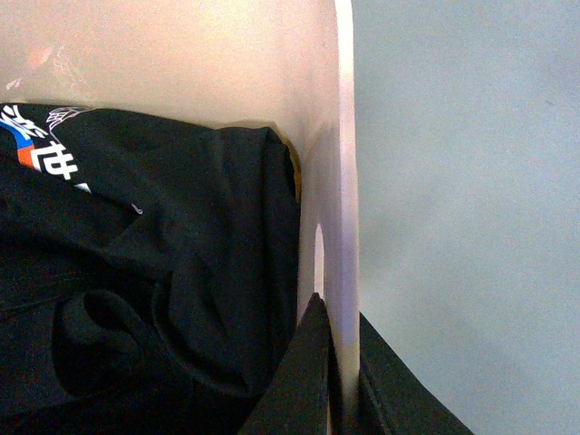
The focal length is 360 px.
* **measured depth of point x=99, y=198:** 24.3 cm
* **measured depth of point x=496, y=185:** 36.0 cm
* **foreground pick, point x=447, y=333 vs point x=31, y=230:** Point x=31, y=230
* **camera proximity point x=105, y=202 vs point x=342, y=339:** Point x=342, y=339
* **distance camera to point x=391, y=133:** 36.1 cm
